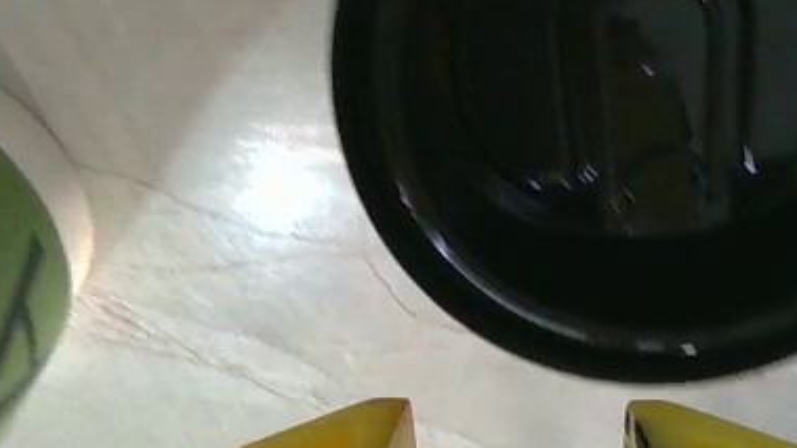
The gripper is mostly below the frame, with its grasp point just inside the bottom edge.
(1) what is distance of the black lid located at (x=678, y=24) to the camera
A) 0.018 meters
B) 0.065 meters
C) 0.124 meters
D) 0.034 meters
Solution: C)
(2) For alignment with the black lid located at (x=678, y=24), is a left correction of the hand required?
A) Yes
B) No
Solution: B)
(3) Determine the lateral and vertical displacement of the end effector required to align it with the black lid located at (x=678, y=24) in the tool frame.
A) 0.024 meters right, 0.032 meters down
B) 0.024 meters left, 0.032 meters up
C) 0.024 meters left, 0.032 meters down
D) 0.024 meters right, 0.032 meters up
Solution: D)
